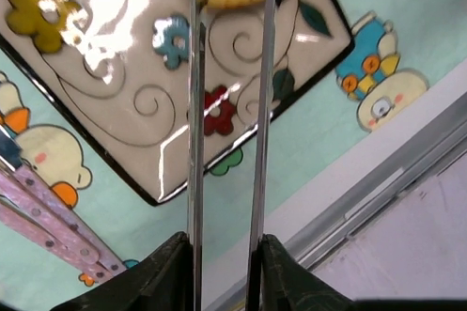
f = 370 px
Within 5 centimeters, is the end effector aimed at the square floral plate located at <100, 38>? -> Nope.
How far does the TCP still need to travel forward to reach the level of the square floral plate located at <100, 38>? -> 169 millimeters.
